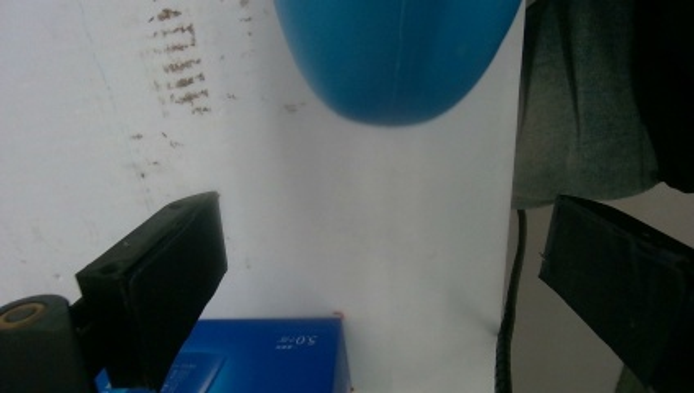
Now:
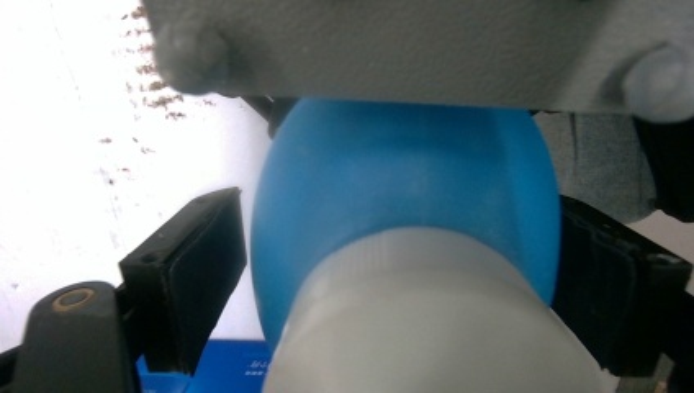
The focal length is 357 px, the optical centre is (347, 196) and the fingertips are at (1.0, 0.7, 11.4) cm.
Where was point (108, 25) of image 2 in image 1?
[136, 28]
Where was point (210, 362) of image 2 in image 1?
[236, 341]
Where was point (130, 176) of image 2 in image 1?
[160, 169]
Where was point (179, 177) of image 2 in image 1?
[206, 168]
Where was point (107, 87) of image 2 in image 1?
[136, 87]
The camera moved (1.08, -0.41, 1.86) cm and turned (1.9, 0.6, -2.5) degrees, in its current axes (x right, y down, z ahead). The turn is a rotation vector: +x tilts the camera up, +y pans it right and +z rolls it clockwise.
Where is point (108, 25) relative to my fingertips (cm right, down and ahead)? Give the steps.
Same point in image 1: (136, 28)
Lens distortion: small
Corrected for the turn = (136, 28) rotated by (-1.9, -0.6, 2.5) degrees = (141, 32)
Parallax in x = 141 − 108 = 33 px
Pixels from centre = 141 − 347 = -206 px
Depth = (focal length × move right − pixels from centre × move ahead) / parallax = (357 × 1.08 − (-206) × 1.86) / 33 = (385.56 − (-383.16)) / 33 = 768.72 / 33 = 23.3 cm
Right of the camera ≈ -15.8 cm
Down from the camera ≈ -11.3 cm
From the fingertips = (right, down, depth) − fingertips = (-15.8, -11.3, 23.3) − (1.0, 0.7, 11.4) = (-16.8, -12.0, 11.9) cm
Is that point where the fingertips would close? no
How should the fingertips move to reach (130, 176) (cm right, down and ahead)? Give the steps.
Same point in image 1: (160, 169)
Lens distortion: small
Corrected for the turn = (160, 169) rotated by (-1.9, -0.6, 2.5) degrees = (157, 173)
Parallax in x = 157 − 130 = 27 px
Pixels from centre = 157 − 347 = -190 px
Depth = (focal length × move right − pixels from centre × move ahead) / parallax = (357 × 1.08 − (-190) × 1.86) / 27 = (385.56 − (-353.4)) / 27 = 738.96 / 27 = 27.4 cm
Right of the camera ≈ -16.9 cm
Down from the camera ≈ -1.6 cm
From the fingertips = (right, down, depth) − fingertips = (-16.9, -1.6, 27.4) − (1.0, 0.7, 11.4) = (-17.9, -2.3, 16.0) cm
Is that point where the fingertips would close? no
